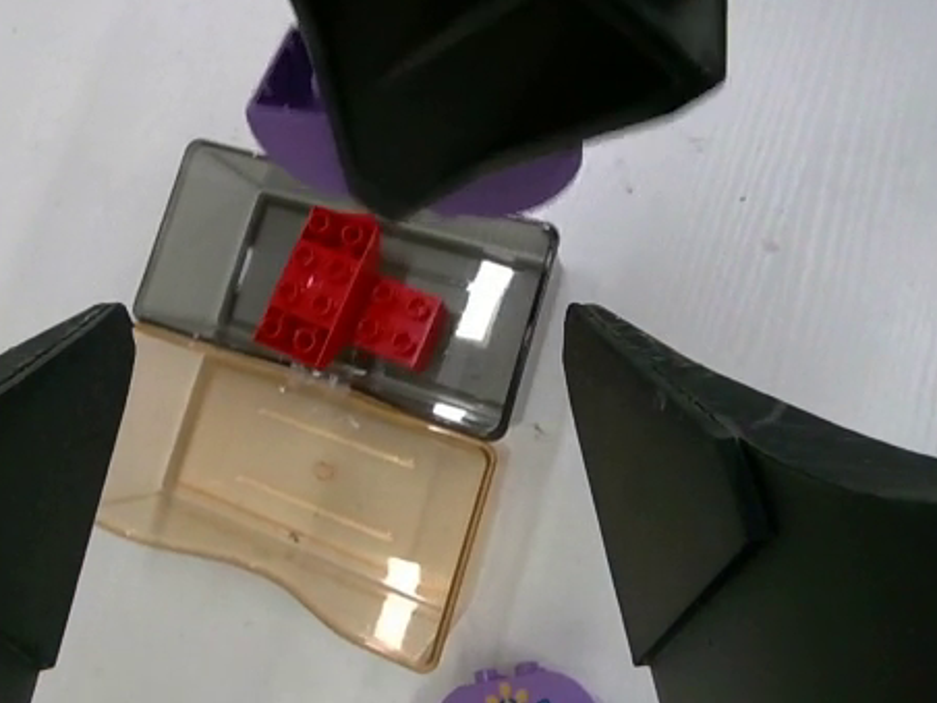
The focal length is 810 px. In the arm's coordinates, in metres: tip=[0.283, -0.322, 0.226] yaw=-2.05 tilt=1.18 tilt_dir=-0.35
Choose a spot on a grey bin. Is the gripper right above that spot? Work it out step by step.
Grey bin: at (212, 254)
Going straight down, the gripper lands at: (511, 397)
Error right in the picture ≈ -0.129 m
Error up in the picture ≈ 0.066 m
Picture right, in the arm's axes = (cos(yaw), sin(yaw)) = (cos(-2.05), sin(-2.05)) = (-0.461, -0.887)
Picture up, in the arm's axes = (-sin(yaw), cos(yaw)) = (0.887, -0.461)
Move = error right × picture right + error up × picture up = -0.129 × (-0.461, -0.887) + 0.066 × (0.887, -0.461) = (0.118, 0.084) m
Target = tip + move = (0.283, -0.322) + (0.118, 0.084) = (0.401, -0.238) m
Distance to move = √(0.118² + 0.084²) = 0.145 m
Lined up (within 0.02 m)? 0.145 ≥ 0.02, so no
